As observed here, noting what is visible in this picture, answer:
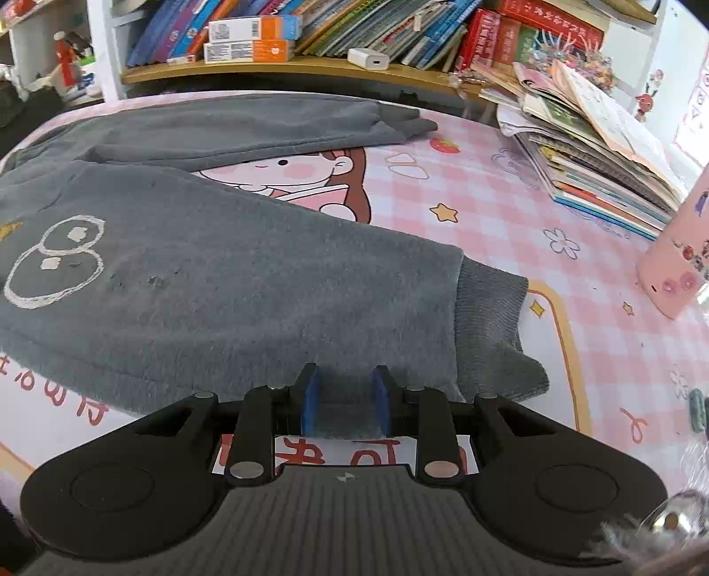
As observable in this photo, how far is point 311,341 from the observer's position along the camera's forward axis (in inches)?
6.12

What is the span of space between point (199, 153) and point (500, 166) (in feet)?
1.081

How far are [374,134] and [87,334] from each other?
32.3 centimetres

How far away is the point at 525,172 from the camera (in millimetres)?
341

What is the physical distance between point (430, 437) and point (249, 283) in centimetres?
13.3

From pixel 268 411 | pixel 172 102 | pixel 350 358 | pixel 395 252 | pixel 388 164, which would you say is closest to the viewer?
pixel 268 411

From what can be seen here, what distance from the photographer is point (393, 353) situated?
0.513 ft

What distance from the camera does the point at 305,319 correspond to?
163mm

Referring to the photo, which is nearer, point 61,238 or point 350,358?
point 350,358

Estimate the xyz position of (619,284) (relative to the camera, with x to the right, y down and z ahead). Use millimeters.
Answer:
(272, -10, 241)

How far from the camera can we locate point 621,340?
0.202 m

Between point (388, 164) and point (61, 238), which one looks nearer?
point (61, 238)

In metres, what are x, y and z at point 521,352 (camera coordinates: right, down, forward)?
(0.110, 0.035, 0.180)

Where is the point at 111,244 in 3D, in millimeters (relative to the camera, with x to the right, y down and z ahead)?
(-162, -36, 190)

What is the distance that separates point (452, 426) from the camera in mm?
73

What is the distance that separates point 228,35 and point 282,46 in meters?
0.092

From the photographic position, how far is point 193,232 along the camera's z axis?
206mm

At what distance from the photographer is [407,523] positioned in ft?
0.141

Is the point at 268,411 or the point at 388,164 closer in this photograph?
the point at 268,411

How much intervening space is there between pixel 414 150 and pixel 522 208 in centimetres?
13.1

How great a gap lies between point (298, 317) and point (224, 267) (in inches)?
2.19

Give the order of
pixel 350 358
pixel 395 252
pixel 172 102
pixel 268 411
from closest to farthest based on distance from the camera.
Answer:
pixel 268 411 → pixel 350 358 → pixel 395 252 → pixel 172 102

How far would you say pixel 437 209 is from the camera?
0.881 ft
